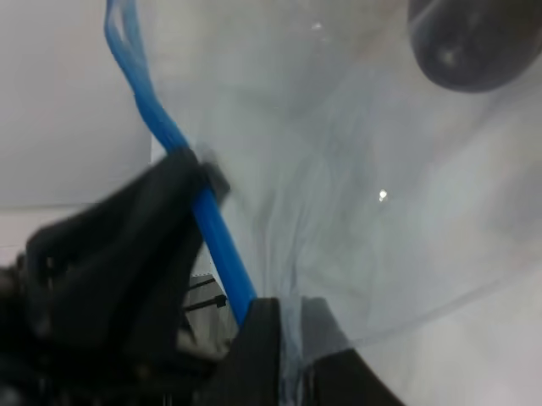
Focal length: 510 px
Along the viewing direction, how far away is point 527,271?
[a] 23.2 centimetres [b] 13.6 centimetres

[a]

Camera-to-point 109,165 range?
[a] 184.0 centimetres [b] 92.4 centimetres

[b]

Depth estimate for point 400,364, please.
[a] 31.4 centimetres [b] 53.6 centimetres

[a]

